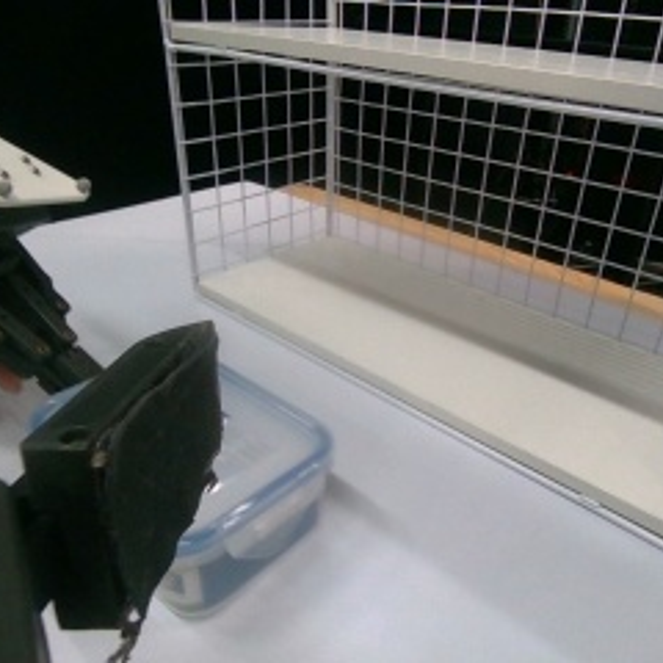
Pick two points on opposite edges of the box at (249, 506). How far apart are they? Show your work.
Real size ≈ 8.9 cm
Endpoints: (224, 602), (279, 400)
Apparent size = √((279 − 224)² + (602 − 400)²) = 209 px
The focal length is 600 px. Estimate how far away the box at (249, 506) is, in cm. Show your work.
Distance = focal length × real size / apparent size = 600 × 8.9 / 209 = 25.6 cm
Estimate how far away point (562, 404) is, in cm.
36.0
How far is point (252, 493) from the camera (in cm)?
23.4
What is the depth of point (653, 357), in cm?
41.2
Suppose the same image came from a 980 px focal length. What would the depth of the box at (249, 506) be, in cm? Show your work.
Distance = focal length × real size / apparent size = 980 × 8.9 / 209 = 41.7 cm
